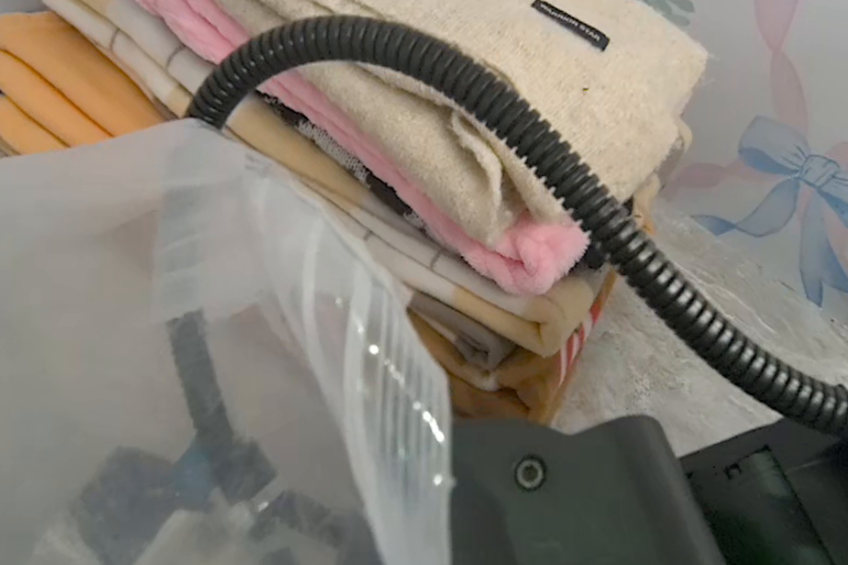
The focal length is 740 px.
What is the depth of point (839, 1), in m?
0.60
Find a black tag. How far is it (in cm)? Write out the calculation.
Location: (587, 32)
Opposite edges: (535, 0), (607, 45)
Apparent size = √((607 - 535)² + (45 - 0)²) = 85 px
Physical size ≈ 4.9 cm
Depth = focal length × physical size / apparent size = 740 × 4.9 / 85 = 42.7 cm
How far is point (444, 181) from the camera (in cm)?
36.7
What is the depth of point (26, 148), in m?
0.46
